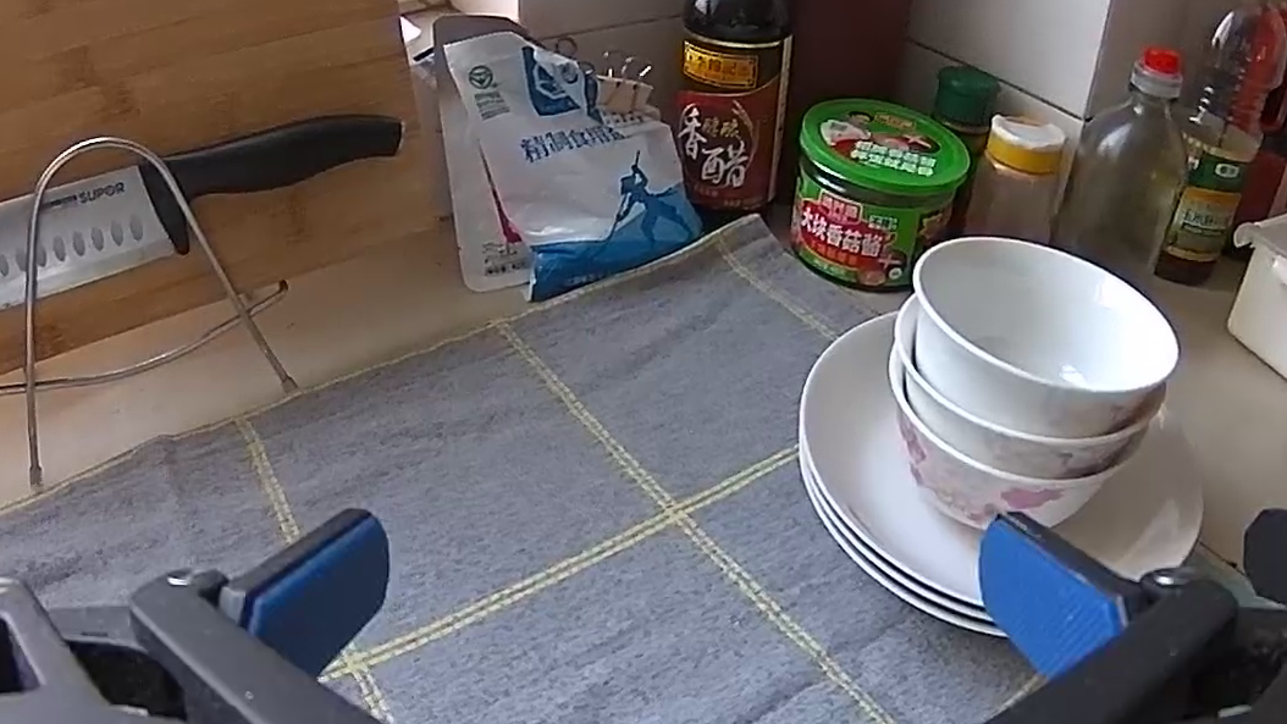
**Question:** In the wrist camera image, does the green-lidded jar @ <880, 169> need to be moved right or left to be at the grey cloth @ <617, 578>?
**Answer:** left

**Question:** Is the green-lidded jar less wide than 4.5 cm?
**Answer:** no

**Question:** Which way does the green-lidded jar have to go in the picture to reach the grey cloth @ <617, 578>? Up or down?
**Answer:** down

